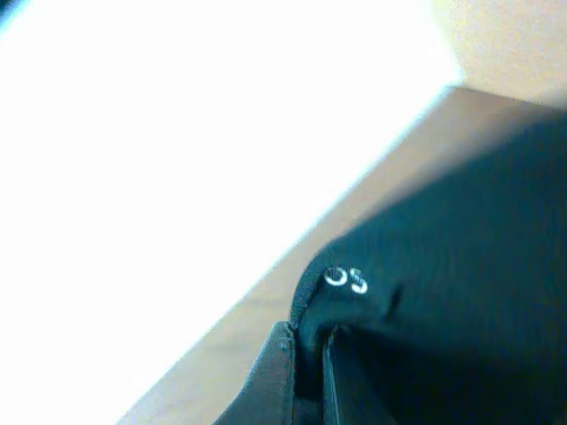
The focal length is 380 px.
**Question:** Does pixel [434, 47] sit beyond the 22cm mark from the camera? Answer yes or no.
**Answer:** yes

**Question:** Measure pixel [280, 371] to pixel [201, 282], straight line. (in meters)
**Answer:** 0.483

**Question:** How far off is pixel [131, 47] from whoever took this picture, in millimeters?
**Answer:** 404

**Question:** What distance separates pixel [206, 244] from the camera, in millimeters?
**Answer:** 513

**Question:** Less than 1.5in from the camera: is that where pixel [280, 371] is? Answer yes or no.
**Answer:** no

